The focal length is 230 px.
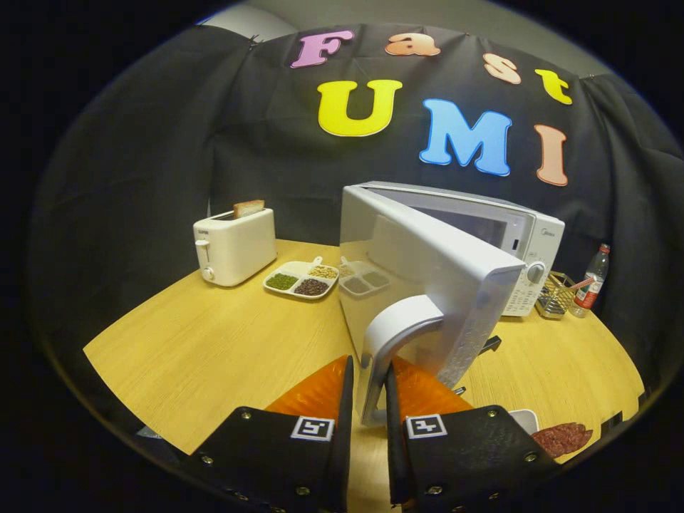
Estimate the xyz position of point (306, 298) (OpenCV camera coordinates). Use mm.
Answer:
(-75, 98, 466)

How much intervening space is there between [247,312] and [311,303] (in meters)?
0.13

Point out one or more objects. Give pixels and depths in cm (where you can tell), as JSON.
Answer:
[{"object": "white microwave", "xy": [524, 230], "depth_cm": 30.9}, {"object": "white toaster", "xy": [234, 246], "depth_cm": 46.2}, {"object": "white plate", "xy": [524, 419]}, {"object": "plastic bottle", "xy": [592, 282]}, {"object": "wire basket", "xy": [556, 293]}, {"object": "bread slice", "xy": [249, 208], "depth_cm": 51.5}]

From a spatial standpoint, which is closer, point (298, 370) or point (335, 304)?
point (298, 370)

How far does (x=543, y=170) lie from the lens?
1.830 feet

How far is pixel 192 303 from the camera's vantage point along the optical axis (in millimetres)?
430

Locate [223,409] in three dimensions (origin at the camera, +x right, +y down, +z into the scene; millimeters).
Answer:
(-158, 212, 200)

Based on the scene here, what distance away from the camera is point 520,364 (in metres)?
0.24

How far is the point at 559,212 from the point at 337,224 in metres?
0.88

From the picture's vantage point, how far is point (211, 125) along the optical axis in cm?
70.7

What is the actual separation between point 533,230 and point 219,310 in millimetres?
601

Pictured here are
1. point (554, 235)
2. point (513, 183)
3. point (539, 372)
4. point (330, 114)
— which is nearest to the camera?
point (539, 372)

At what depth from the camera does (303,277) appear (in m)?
0.54

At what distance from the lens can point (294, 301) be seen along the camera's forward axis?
456mm

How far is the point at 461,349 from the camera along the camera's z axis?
0.10 m

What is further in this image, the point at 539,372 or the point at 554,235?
the point at 554,235

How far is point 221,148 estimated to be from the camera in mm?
793
